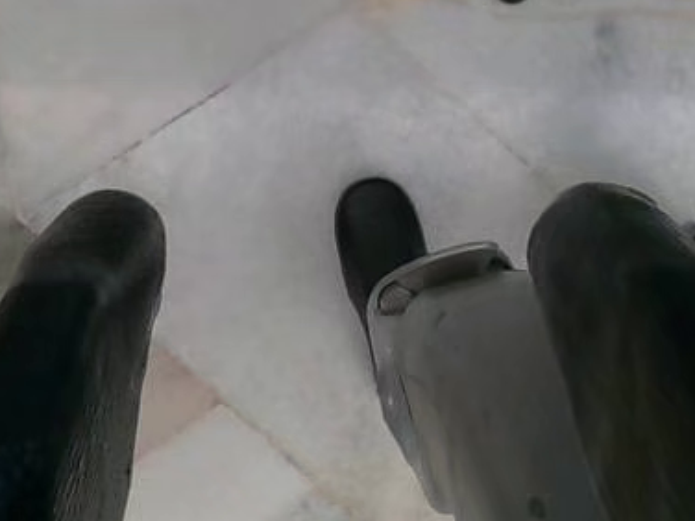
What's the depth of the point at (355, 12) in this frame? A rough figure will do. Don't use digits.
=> fifty-seven centimetres
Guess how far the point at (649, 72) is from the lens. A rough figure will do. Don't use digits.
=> fifty-nine centimetres
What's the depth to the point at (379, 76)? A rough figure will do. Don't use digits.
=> fifty-eight centimetres
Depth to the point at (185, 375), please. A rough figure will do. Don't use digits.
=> sixty-two centimetres
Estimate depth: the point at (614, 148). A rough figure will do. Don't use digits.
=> sixty centimetres
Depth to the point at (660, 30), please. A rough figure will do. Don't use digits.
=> fifty-nine centimetres
